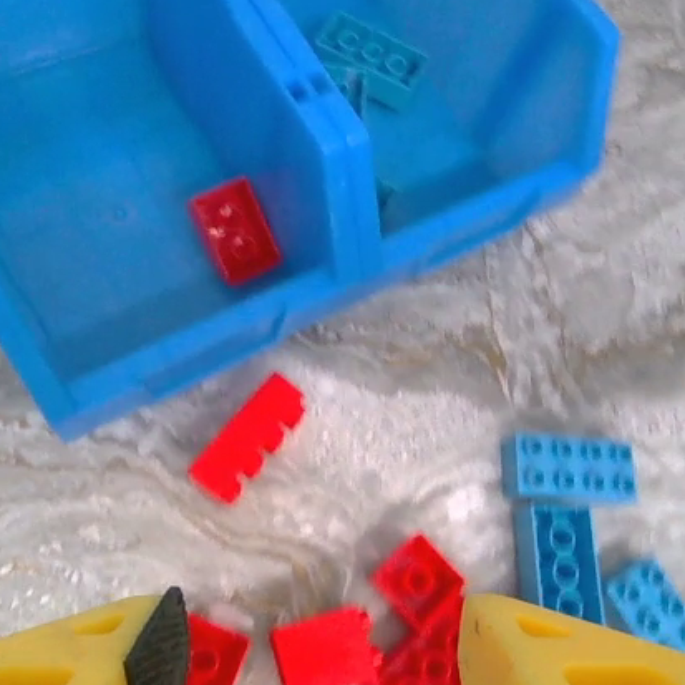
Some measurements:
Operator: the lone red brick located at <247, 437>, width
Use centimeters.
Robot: Roughly 2.4 cm.
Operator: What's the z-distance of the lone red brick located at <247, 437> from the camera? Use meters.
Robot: Approximately 0.299 m.
